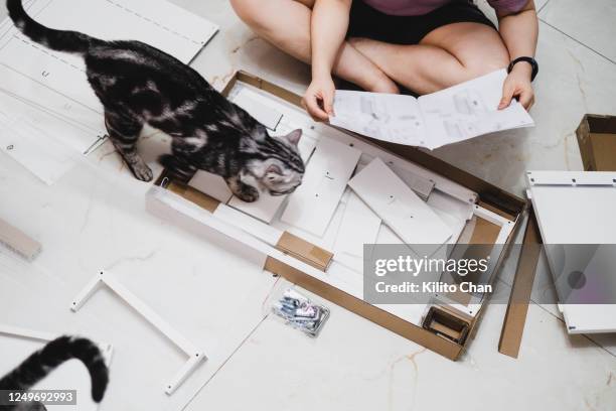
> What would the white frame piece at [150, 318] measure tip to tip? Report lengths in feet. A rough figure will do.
Taking its longest dimension, the white frame piece at [150, 318] measures about 1 ft.
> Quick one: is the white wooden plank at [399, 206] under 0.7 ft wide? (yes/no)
Yes
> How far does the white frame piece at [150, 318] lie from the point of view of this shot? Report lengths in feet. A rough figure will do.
The distance from the camera to the white frame piece at [150, 318] is 6 ft.
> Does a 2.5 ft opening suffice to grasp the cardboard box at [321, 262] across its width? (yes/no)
Yes
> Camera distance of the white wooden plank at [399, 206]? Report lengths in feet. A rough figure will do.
The distance between the lens and the white wooden plank at [399, 206] is 6 ft.
